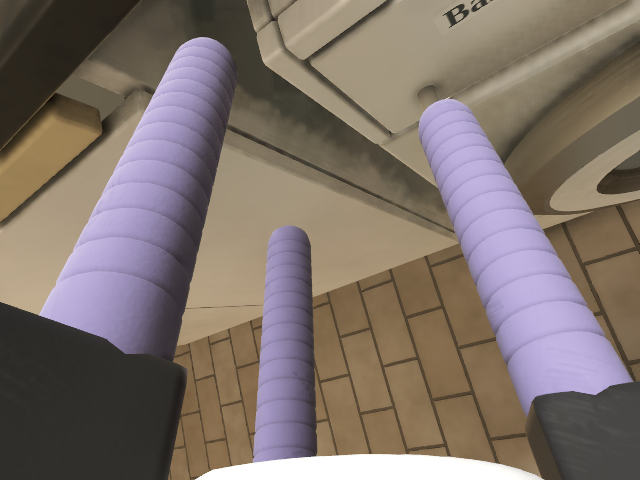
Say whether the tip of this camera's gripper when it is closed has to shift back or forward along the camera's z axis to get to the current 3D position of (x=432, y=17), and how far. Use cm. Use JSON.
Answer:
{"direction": "forward", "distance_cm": 5.8}

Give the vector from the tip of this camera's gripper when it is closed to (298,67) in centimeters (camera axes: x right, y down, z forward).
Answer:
(-0.9, -5.6, 6.9)

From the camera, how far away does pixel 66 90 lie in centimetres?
41.5

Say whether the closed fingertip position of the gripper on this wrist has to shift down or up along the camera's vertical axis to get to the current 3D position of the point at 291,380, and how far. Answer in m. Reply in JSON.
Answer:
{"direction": "down", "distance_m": 0.071}

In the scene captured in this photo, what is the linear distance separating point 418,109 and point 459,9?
81 millimetres

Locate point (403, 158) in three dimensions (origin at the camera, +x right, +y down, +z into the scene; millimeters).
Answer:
(71, -69, 344)

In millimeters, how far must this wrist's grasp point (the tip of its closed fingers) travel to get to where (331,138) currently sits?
300

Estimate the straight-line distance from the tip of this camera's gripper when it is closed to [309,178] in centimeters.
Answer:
21.9

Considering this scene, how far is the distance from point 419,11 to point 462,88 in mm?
86

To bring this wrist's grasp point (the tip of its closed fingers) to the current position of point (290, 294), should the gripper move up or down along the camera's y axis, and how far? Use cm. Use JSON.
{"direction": "down", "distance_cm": 5.0}

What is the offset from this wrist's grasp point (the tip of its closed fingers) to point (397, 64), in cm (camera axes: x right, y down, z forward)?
(4.4, -6.4, 8.6)

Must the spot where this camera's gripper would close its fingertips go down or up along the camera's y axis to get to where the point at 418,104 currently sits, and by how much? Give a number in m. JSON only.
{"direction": "up", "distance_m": 0.057}

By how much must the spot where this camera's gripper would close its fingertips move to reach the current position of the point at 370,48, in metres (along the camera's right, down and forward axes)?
(0.027, -0.065, 0.068)

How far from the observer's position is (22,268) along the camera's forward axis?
1.224ft

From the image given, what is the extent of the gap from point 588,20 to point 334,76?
13.3 cm

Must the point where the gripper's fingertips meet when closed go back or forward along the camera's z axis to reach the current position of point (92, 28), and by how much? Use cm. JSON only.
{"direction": "forward", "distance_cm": 3.4}

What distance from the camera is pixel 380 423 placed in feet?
3.374

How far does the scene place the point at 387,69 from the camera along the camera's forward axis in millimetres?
225

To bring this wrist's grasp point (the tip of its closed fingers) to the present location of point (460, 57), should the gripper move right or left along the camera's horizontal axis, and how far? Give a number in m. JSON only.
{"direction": "right", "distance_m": 0.082}

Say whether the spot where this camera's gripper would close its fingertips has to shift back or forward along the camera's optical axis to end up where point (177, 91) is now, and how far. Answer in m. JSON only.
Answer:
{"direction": "back", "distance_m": 0.053}
